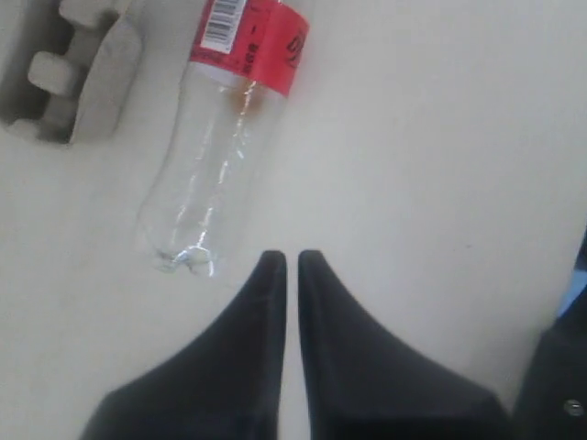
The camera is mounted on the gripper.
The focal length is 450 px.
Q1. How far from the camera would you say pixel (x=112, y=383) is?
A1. 0.326 m

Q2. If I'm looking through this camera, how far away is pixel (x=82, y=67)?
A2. 0.288 m

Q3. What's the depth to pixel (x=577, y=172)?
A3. 0.282 m

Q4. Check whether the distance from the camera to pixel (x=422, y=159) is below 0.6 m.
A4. Yes

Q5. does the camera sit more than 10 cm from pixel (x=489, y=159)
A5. Yes

